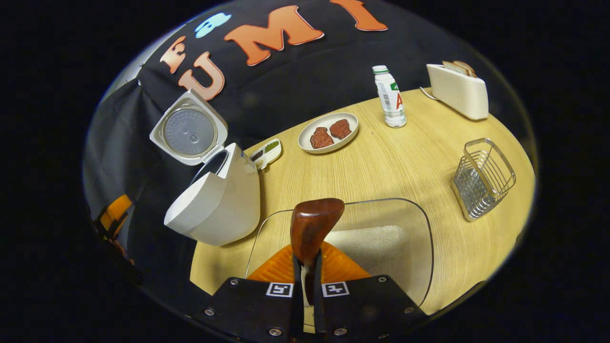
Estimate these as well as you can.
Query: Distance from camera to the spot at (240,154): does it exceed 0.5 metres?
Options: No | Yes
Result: No
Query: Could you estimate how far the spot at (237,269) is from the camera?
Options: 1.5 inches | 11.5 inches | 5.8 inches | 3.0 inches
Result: 11.5 inches
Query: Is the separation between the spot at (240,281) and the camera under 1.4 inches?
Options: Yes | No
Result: No
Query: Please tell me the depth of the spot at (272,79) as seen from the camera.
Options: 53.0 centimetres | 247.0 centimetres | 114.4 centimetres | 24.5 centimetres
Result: 53.0 centimetres
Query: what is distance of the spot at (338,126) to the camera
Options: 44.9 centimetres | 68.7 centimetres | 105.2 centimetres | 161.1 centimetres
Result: 44.9 centimetres
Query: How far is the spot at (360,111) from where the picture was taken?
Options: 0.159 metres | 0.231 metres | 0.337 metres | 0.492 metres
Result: 0.492 metres
